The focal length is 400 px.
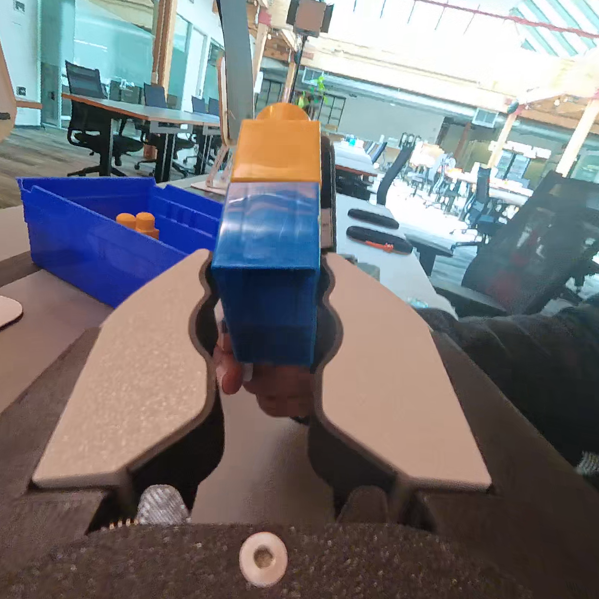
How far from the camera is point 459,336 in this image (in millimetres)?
370

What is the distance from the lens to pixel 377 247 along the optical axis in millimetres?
1046

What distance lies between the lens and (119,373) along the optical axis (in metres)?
0.08

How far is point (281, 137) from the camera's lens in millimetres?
149

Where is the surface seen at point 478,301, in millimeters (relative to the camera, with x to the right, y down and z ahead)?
(406, 2, 950)

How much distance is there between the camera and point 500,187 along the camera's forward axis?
4959 mm

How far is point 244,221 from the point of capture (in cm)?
12.3

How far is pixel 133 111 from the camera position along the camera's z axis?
9.631 ft

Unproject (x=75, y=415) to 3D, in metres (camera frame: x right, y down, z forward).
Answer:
(-0.040, 0.021, 0.069)

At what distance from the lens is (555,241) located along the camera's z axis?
1126 mm

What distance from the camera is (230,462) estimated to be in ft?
0.93

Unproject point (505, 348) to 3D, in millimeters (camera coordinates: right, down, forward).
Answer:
(179, 42, 368)

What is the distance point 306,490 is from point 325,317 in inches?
8.59
